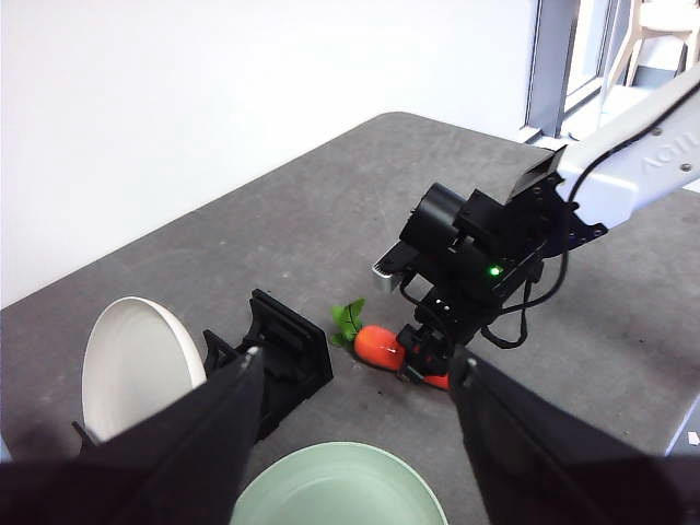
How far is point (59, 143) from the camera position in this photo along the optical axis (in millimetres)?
697

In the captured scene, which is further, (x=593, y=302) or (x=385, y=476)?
(x=593, y=302)

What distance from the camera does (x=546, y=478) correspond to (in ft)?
0.27

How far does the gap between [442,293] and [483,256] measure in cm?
6.2

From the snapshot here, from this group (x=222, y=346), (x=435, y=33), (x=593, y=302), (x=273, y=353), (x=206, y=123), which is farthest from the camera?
(x=435, y=33)

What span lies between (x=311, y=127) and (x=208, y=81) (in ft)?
0.82

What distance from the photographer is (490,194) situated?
32.87 inches

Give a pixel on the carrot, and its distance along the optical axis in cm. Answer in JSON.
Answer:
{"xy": [377, 345], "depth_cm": 55.9}

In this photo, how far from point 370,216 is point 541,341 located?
1.150 ft

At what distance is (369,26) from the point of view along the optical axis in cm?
101.6

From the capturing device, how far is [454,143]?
3.229 feet

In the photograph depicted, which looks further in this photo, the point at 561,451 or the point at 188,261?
the point at 188,261

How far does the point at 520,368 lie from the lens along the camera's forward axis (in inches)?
22.06

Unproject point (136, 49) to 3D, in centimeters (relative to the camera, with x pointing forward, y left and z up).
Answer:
(71.8, 31.9, 30.7)

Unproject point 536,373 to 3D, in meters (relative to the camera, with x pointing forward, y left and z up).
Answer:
(0.553, -0.198, -0.122)

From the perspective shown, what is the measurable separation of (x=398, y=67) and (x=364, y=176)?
0.36 m

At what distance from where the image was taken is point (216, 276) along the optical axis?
2.420 feet

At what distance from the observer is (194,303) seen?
0.70 m
